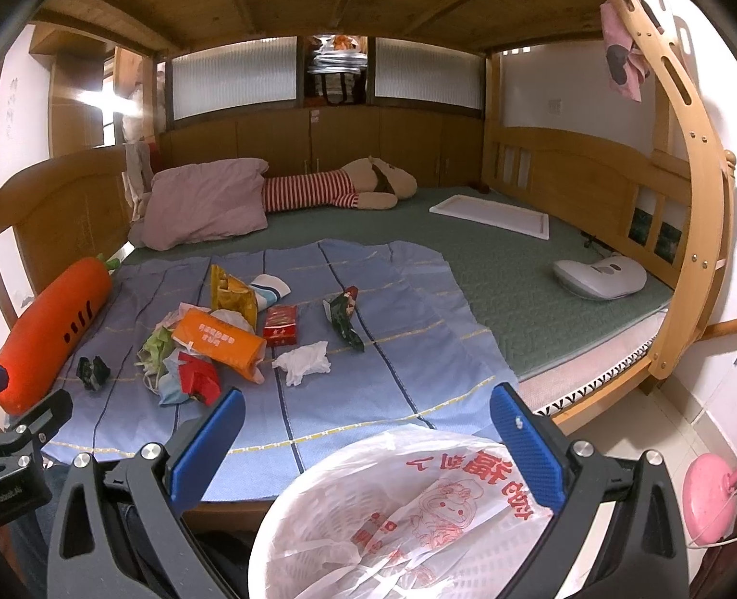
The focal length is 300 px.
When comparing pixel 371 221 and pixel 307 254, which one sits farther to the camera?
pixel 371 221

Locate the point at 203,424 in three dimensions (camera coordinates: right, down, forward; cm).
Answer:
(-5.3, 4.0, 7.8)

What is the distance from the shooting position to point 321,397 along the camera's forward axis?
384 mm

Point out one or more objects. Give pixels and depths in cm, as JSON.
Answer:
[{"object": "red-printed plastic bag", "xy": [398, 510], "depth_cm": 29.9}]

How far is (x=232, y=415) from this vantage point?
94mm

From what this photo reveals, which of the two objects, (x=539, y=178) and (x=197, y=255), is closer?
(x=197, y=255)

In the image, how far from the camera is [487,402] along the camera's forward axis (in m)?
0.364

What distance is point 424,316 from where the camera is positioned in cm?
53.4

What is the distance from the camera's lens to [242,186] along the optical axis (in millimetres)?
1020

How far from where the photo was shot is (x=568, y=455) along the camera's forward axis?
60 millimetres

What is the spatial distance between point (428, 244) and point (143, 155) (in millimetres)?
1330

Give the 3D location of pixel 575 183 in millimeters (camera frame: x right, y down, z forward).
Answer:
(924, -520, 1010)

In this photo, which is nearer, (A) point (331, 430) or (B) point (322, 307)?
(A) point (331, 430)

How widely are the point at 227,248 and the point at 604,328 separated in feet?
3.474

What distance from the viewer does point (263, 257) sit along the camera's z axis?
0.776 m

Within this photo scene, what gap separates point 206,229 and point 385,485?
0.966 metres

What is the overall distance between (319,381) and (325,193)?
96.7 centimetres

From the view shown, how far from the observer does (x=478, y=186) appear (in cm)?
160.6
